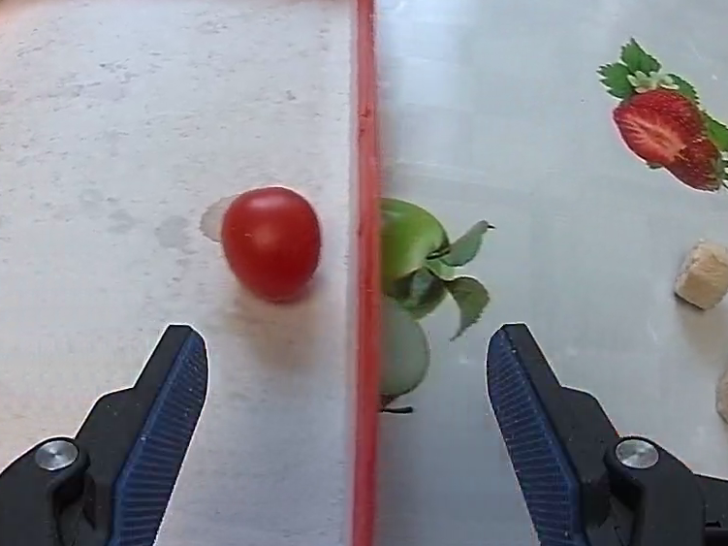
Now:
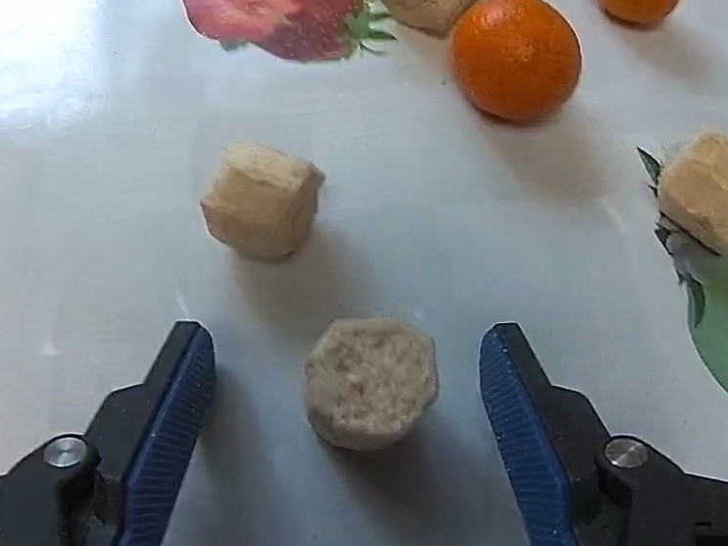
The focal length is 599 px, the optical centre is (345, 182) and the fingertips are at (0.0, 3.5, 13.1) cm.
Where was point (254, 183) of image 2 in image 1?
[720, 264]
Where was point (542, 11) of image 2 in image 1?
out of view
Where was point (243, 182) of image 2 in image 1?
[714, 262]
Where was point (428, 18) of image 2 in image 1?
out of view
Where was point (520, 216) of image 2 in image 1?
out of view
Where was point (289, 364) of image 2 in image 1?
[708, 380]
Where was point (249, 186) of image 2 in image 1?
[717, 265]
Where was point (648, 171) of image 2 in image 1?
out of view
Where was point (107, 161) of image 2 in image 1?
[590, 229]
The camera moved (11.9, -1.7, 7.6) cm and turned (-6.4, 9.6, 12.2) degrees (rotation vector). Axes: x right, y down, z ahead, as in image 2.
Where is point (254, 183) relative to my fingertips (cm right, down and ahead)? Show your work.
Match in image 1: (720, 264)
Lens distortion: too large to triangulate
Depth ≈ 12.2 cm
Right of the camera = (x - centre x) * depth / focal length = (254 - 345) * 12.2 / 599 = -1.9 cm
Down from the camera = (y - centre y) * depth / focal length = (183 - 182) * 12.2 / 599 = 0.0 cm
Offset = (right, down, depth) - fingertips = (-1.9, 0.0, 12.2) - (0.0, 3.5, 13.1) = (-1.9, -3.5, -0.9) cm
Between the fingers? no
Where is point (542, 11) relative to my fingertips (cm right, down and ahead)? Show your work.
Match in image 1: out of view, so can't triangulate
Depth ≈ 15.2 cm
Right of the camera ≈ 5.4 cm
Down from the camera ≈ -4.7 cm
Offset = (right, down, depth) - fingertips = (5.4, -4.7, 15.2) - (0.0, 3.5, 13.1) = (5.4, -8.2, 2.1) cm
Between the fingers? no
